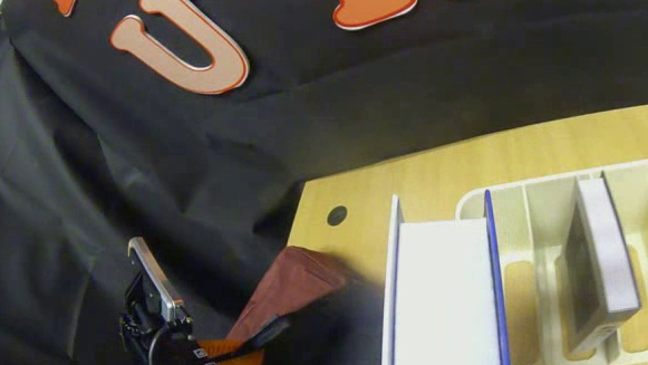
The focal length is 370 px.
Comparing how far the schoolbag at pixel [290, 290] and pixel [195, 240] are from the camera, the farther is pixel [195, 240].
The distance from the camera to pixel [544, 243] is 44.9 centimeters.
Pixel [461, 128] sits 65.4 centimeters from the camera.
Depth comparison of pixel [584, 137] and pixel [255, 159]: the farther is pixel [255, 159].
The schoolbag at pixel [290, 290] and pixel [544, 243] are 43.0 centimeters apart.
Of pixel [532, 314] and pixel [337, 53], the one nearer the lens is pixel [532, 314].
